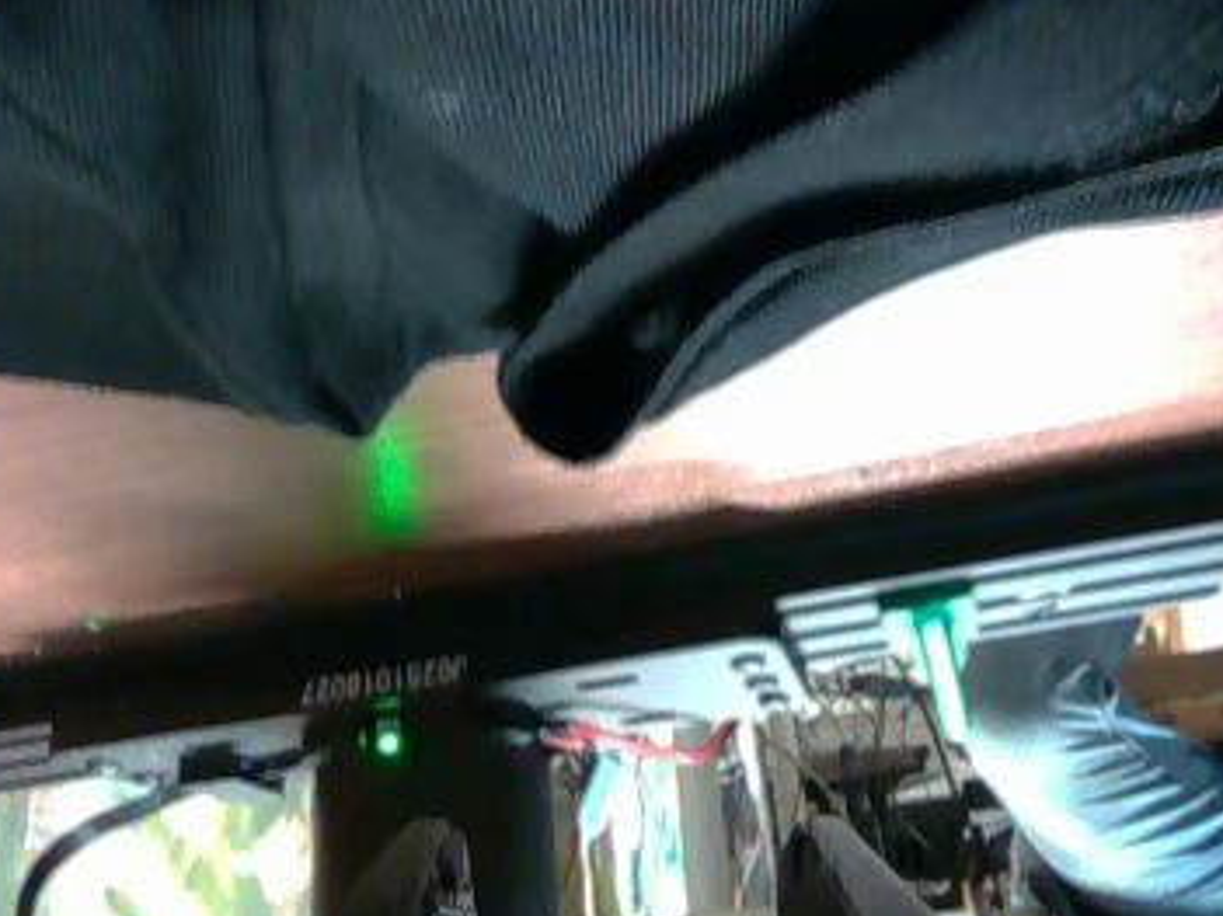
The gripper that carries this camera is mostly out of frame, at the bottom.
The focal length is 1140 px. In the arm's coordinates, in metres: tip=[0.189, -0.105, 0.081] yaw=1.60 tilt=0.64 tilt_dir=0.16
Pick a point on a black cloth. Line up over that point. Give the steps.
Black cloth: at (214, 123)
Spot straight below the gripper: (565, 230)
Gap right in the image ≈ -0.034 m
Gap up in the image ≈ 0.017 m
Image right, in the arm's axes = (cos(yaw), sin(yaw)) = (cos(1.60), sin(1.60)) = (-0.029, 1.000)
Image up, in the arm's axes = (-sin(yaw), cos(yaw)) = (-1.000, -0.029)
Move = gap right * image right + gap up * image up = -0.034 * (-0.029, 1.000) + 0.017 * (-1.000, -0.029) = (-0.016, -0.034) m
New position = tip + move = (0.189, -0.105) + (-0.016, -0.034) = (0.173, -0.139) m
Length of the move = sqrt((-0.016)^2 + (-0.034)^2) = 0.038 m
Lined up to begin with (within 0.02 m)? 0.038 >= 0.02, so no
